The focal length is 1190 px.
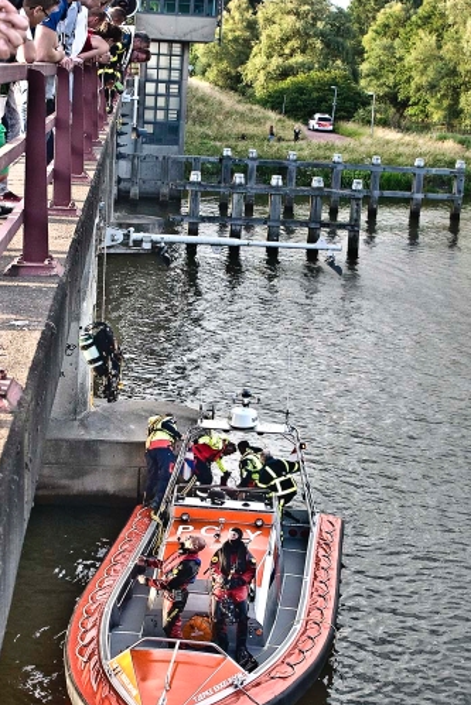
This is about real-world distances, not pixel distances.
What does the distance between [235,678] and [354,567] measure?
5.06 meters

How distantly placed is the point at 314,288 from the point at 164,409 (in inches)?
683

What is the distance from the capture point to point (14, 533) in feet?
14.0

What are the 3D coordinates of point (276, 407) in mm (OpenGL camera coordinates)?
(812, -1093, -23588)

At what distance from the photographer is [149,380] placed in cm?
2502

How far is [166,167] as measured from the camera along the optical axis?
48.4 m

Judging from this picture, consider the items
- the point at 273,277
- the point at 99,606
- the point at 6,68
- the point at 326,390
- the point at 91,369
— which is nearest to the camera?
the point at 6,68

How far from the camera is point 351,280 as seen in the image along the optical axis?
37145 millimetres

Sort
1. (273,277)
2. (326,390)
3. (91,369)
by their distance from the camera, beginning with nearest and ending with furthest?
(91,369), (326,390), (273,277)

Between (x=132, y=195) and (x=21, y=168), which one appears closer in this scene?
(x=21, y=168)

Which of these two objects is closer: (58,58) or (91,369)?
(58,58)

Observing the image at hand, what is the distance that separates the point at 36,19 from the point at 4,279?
5.82ft

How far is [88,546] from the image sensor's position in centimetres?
1707

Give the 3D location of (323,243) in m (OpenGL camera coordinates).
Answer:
(2.84, 3.52, -38.66)

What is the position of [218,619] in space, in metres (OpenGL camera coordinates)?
(-0.17, -2.76, -12.24)

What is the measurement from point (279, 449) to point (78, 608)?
7.74 m

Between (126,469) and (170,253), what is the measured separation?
74.0 ft

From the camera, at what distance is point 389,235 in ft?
150

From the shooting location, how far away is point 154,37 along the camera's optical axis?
50518mm

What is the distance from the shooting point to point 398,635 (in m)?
14.7

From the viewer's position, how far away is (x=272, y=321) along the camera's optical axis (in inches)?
1235

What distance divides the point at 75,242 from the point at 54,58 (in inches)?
83.3

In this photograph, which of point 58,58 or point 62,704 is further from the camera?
point 62,704
